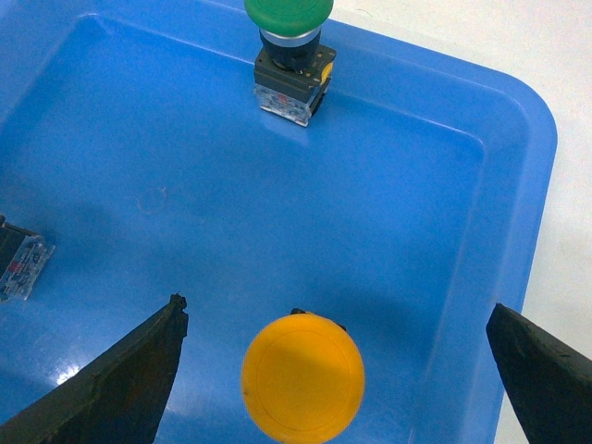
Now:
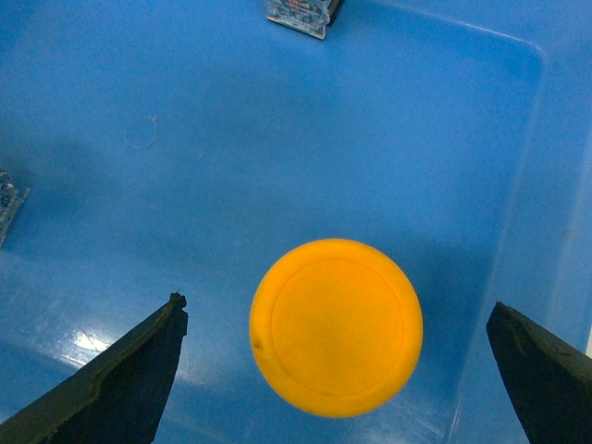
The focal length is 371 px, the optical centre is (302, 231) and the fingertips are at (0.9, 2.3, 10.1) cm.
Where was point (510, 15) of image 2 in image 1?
[458, 114]
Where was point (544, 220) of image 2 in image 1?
[478, 285]
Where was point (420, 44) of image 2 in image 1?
[386, 133]
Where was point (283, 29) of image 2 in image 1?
[273, 116]
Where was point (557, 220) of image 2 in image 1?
[487, 286]
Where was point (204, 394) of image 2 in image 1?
[199, 428]
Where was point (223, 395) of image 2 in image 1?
[214, 429]
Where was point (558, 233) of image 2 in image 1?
[487, 297]
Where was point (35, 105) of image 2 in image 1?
[63, 174]
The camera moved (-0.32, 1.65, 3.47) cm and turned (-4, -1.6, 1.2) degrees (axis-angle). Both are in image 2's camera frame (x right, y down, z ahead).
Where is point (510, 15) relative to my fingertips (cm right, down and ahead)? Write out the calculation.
In image 1: (458, 114)
Lens distortion: small
With the camera's turn undone = (458, 114) rotated by (4, 1.6, -1.2) degrees = (472, 80)
Parallax in y = 80 - 15 = 65 px
Pixels from centre = 80 - 231 = -151 px
Depth = (focal length × move down - pixels from centre × move ahead) / parallax = (371 × 1.65 - (-151) × 3.47) / 65 = (612.15 - (-523.97)) / 65 = 1136.12 / 65 = 17.5 cm
Right of the camera = (x - centre x) × depth / focal length = (510 - 302) × 17.5 / 371 = 9.8 cm
Down from the camera = (y - centre y) × depth / focal length = (15 - 231) × 17.5 / 371 = -10.2 cm
Offset = (right, down, depth) - fingertips = (9.8, -10.2, 17.5) - (0.9, 2.3, 10.1) = (8.9, -12.5, 7.4) cm
Between the fingers? no
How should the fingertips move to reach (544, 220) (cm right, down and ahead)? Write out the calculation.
In image 1: (478, 285)
Lens distortion: small
With the camera's turn undone = (478, 285) rotated by (4, 1.6, -1.2) degrees = (490, 256)
Parallax in x = 490 - 544 = -54 px
Pixels from centre = 490 - 302 = 188 px
Depth = (focal length × move right - pixels from centre × move ahead) / parallax = (371 × (-0.32) - 188 × 3.47) / (-54) = (-118.72 - 652.36) / (-54) = -771.08 / (-54) = 14.3 cm
Right of the camera = (x - centre x) × depth / focal length = (544 - 302) × 14.3 / 371 = 9.3 cm
Down from the camera = (y - centre y) × depth / focal length = (220 - 231) × 14.3 / 371 = -0.4 cm
Offset = (right, down, depth) - fingertips = (9.3, -0.4, 14.3) - (0.9, 2.3, 10.1) = (8.4, -2.7, 4.2) cm
Between the fingers? no
